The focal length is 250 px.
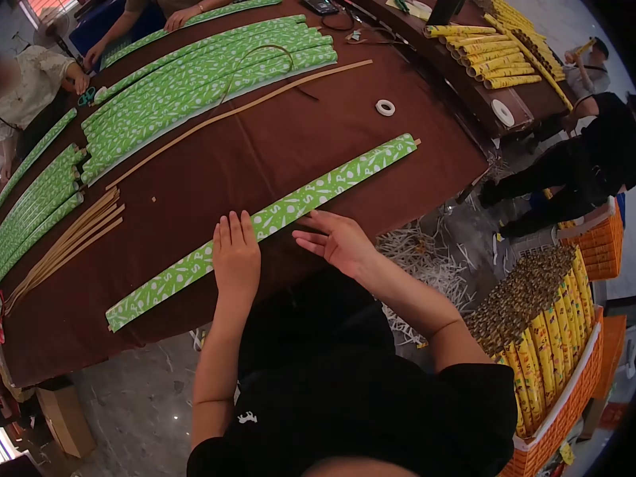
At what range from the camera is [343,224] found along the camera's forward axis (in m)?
0.36

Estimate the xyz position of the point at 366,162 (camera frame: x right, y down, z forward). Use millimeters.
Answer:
(88, -135, 417)

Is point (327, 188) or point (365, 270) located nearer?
point (365, 270)

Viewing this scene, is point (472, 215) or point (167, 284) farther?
point (472, 215)

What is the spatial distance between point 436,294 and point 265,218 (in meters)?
0.30

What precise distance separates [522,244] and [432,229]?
805 millimetres

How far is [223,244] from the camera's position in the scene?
34.8cm

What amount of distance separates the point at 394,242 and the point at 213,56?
1101mm

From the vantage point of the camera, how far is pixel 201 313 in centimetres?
39.0

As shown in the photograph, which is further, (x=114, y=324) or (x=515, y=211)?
(x=515, y=211)

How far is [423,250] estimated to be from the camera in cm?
120.9

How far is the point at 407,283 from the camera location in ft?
1.11

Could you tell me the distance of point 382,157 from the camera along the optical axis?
0.42m

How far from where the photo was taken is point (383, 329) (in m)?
0.54

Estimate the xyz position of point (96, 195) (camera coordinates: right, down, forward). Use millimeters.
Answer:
(-504, -102, 380)

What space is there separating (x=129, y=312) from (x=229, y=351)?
200mm

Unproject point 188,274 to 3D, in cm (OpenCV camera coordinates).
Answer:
(-20.6, 5.9, 35.0)

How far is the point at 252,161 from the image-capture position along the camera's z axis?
431 mm

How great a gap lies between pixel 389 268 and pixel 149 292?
1.272 feet

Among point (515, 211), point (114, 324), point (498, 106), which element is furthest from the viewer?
point (515, 211)

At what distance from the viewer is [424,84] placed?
20.56 inches

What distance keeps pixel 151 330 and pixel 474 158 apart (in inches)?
31.64

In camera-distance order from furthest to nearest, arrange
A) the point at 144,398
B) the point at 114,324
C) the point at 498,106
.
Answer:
the point at 144,398 > the point at 498,106 > the point at 114,324
